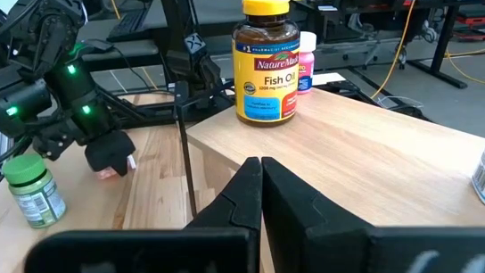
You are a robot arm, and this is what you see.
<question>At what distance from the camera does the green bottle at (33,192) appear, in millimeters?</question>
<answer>375 millimeters</answer>
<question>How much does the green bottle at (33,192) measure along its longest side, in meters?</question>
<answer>0.105 meters</answer>
